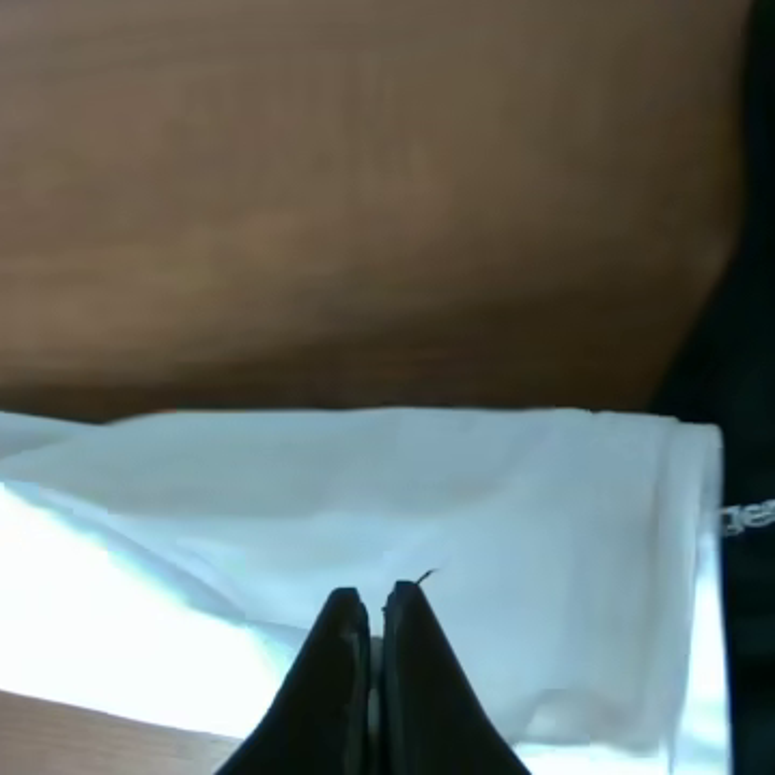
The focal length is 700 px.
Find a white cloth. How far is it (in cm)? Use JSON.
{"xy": [93, 567], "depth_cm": 23.4}
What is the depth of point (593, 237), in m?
0.206
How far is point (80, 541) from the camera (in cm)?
23.3
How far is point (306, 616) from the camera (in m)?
0.218
